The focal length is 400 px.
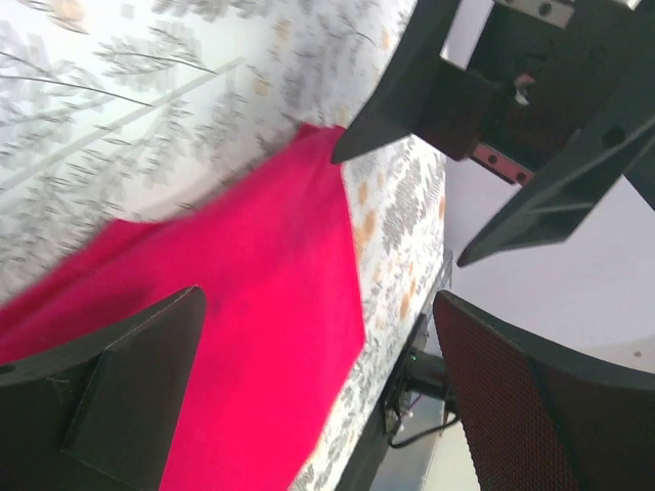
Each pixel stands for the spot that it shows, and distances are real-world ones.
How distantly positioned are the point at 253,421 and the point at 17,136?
0.185 meters

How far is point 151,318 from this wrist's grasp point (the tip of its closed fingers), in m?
0.060

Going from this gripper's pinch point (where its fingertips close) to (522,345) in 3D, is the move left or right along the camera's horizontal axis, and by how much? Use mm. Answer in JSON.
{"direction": "right", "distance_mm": 48}

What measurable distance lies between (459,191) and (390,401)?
0.384 meters

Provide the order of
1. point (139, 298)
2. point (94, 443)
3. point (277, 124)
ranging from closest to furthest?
point (94, 443) → point (139, 298) → point (277, 124)

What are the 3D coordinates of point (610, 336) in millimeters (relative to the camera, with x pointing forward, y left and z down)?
(739, -542, 162)

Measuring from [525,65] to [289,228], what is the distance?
15.6 centimetres

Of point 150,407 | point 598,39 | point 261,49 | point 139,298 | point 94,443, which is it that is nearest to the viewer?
point 94,443

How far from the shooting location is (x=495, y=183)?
0.678m

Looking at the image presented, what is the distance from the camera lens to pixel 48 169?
0.446 ft

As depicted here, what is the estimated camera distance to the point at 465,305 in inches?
4.82

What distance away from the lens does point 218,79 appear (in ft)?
0.652

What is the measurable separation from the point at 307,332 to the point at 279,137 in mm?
132

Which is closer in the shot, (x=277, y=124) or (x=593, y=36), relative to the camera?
(x=593, y=36)

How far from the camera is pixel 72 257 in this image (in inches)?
5.78

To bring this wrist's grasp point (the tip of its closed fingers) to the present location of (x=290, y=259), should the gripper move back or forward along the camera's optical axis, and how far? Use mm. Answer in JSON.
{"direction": "forward", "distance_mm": 97}

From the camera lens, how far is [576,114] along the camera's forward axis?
0.648 feet

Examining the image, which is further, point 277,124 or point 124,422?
point 277,124

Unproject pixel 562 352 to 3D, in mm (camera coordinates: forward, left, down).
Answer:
(86, -53, 22)

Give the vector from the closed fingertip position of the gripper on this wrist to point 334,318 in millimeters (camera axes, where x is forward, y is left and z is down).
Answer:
(164, -13, 36)

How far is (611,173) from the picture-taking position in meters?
0.187

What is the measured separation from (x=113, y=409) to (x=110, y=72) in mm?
125

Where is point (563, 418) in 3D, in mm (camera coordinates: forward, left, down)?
(69, -42, 30)

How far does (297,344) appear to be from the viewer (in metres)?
0.268

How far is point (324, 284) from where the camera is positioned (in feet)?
0.956

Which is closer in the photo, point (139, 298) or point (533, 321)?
point (139, 298)

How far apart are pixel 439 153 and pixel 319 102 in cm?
39.3
